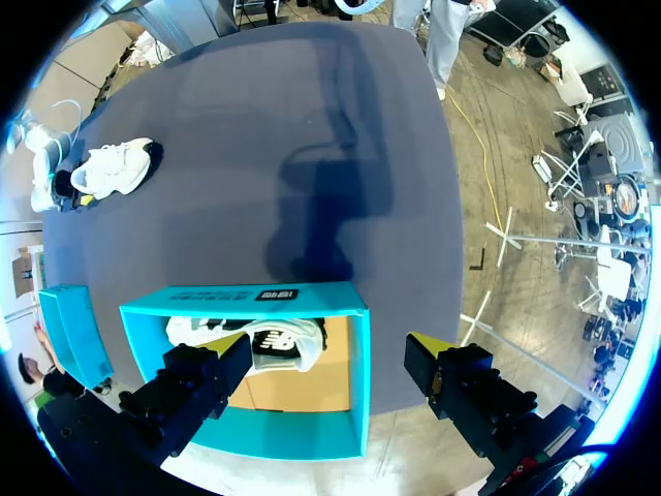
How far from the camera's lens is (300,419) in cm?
36.0

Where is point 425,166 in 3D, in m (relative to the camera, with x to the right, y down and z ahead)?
(0.179, -0.161, 0.357)

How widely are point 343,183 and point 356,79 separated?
0.777 feet

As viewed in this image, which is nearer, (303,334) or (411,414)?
(303,334)

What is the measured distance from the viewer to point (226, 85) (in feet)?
1.058

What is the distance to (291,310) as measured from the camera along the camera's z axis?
233 mm

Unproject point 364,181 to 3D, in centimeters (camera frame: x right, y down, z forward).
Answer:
(6.0, -12.2, 35.4)

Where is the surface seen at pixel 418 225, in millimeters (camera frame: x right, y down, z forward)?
(160, -49, 365)

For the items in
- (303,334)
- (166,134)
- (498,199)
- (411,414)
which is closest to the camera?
(303,334)

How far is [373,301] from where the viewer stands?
14.64 inches

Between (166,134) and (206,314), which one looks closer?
(206,314)

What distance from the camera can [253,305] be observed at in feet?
0.825

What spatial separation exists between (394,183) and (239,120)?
31.3cm

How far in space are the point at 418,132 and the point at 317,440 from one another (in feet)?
2.035

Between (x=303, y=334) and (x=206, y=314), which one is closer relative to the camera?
(x=206, y=314)

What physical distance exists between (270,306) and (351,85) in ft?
1.377

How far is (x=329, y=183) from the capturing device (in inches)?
13.86

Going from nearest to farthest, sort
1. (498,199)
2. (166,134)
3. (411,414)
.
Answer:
(166,134)
(498,199)
(411,414)

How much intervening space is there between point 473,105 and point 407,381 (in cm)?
184.5

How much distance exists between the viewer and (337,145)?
0.347m

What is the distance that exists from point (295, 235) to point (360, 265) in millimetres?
119

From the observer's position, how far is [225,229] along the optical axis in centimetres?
35.0

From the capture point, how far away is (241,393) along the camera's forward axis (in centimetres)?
37.0
